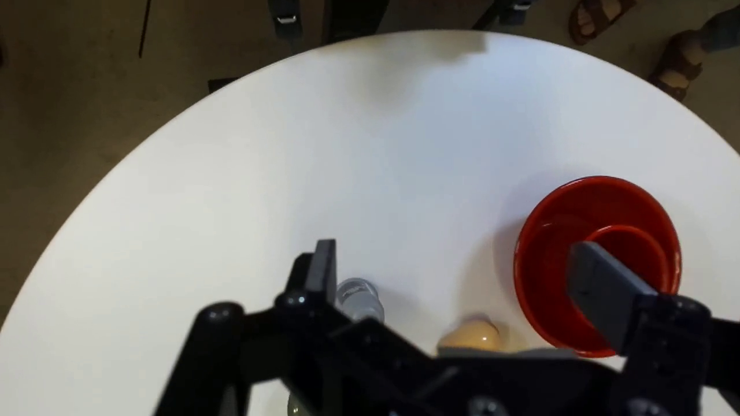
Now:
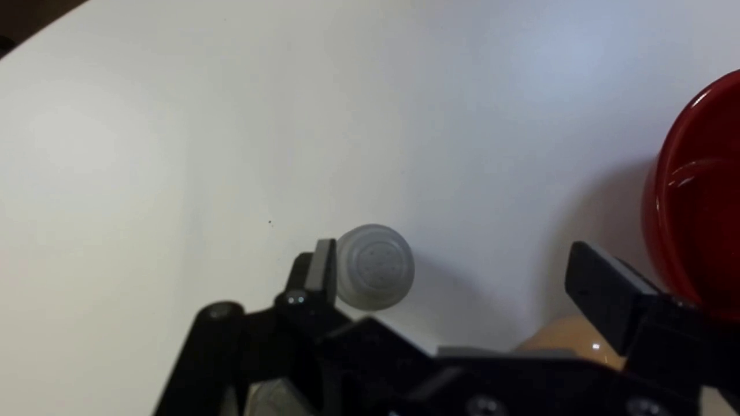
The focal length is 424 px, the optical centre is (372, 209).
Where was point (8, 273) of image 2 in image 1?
[128, 328]
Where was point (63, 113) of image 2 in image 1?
[142, 221]
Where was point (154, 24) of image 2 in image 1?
[194, 152]
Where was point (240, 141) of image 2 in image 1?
[265, 230]
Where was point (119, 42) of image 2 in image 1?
[172, 167]
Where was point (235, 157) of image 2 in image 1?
[263, 241]
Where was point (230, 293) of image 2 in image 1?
hidden
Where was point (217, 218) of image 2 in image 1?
[257, 281]
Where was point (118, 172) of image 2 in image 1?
[188, 258]
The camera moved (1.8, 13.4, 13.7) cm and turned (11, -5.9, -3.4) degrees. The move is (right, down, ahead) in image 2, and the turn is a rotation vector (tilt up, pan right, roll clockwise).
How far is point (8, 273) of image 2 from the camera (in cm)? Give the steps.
Same point in image 1: (128, 328)
Lens distortion: small
With the camera's turn undone = (128, 328) rotated by (-11, 5.9, 3.4) degrees = (159, 398)
Parallax in x = 159 − 8 = 151 px
Pixels from centre = 159 − 372 = -213 px
Depth = (focal length × move right − pixels from centre × move ahead) / parallax = (424 × 1.8 − (-213) × 13.7) / 151 = (763.2 − (-2918.1)) / 151 = 3681.3 / 151 = 24.4 cm
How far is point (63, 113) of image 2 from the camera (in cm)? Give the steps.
Same point in image 1: (142, 221)
Lens distortion: small
With the camera's turn undone = (142, 221) rotated by (-11, 5.9, 3.4) degrees = (189, 289)
Parallax in y = 289 − 113 = 176 px
Pixels from centre = 289 − 209 = 80 px
Depth = (focal length × move down − pixels from centre × move ahead) / parallax = (424 × 13.4 − 80 × 13.7) / 176 = (5681.6 − 1096) / 176 = 4585.6 / 176 = 26.1 cm
